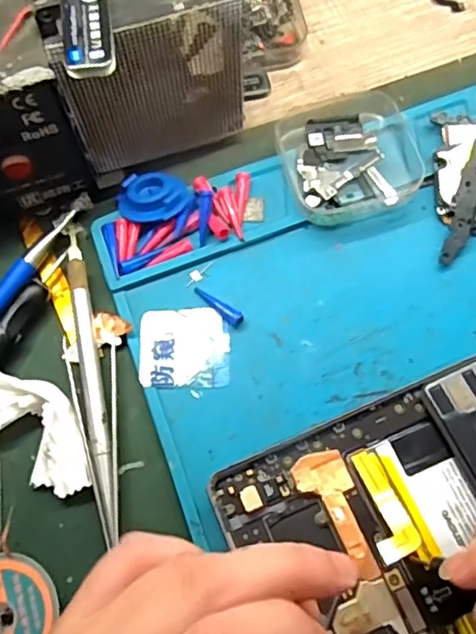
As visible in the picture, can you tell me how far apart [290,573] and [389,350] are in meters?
0.12

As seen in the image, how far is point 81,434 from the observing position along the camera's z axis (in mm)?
251

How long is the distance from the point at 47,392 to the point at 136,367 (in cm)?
3.9

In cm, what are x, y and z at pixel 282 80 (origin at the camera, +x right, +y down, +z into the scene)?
(2.5, -13.1, 32.4)

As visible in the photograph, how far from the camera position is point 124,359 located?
268 mm

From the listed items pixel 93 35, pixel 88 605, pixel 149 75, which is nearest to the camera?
pixel 88 605

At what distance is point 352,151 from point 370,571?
0.629 feet

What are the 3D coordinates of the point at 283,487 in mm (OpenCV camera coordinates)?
(18, 69, 242)

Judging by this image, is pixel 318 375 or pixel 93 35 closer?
pixel 93 35

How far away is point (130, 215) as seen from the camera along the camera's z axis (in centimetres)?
28.7

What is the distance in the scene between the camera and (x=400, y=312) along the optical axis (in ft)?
0.90

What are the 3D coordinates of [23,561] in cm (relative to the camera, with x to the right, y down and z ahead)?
(-8.3, 9.5, 23.2)

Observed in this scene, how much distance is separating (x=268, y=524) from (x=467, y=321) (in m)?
0.13

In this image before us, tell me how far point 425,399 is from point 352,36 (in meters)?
0.21

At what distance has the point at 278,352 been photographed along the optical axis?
0.27m

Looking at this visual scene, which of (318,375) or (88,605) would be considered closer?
(88,605)

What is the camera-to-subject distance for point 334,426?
0.821 ft

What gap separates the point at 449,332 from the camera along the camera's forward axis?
26.8cm

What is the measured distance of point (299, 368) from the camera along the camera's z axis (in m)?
0.26

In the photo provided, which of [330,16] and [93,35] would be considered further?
[330,16]

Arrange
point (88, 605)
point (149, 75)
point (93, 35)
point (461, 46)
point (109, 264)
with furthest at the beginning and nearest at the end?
point (461, 46)
point (109, 264)
point (149, 75)
point (93, 35)
point (88, 605)

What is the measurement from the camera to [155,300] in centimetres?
27.7

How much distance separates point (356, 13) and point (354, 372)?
0.708 feet
